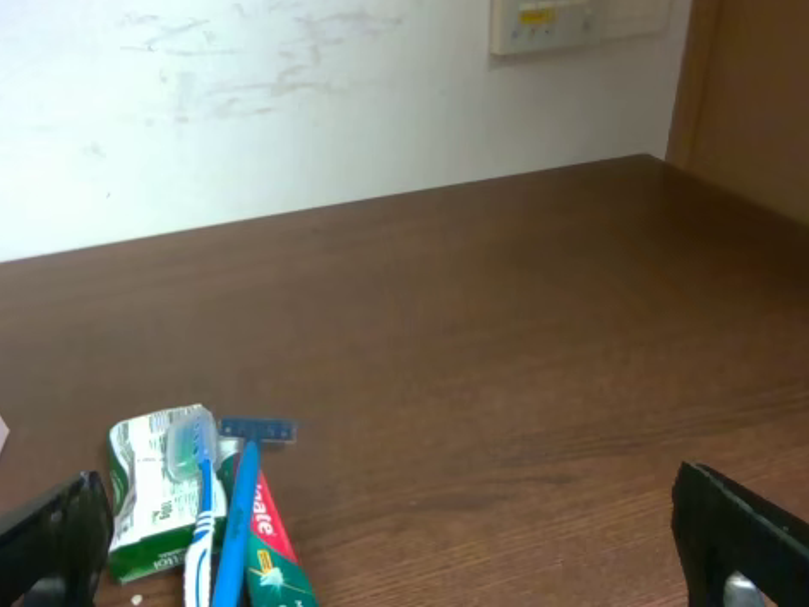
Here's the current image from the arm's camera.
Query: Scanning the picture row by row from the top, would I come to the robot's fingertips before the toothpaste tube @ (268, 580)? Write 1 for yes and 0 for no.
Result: 1
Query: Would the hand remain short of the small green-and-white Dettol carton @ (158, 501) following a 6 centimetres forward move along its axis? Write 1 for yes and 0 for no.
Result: 1
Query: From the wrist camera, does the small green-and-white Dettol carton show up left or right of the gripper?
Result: left
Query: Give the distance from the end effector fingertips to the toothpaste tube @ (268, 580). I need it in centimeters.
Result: 17.9 centimetres
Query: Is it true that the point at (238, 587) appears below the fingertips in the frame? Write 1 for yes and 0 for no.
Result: 1
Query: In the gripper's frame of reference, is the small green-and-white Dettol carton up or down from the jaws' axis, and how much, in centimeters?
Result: down by 12.9 centimetres
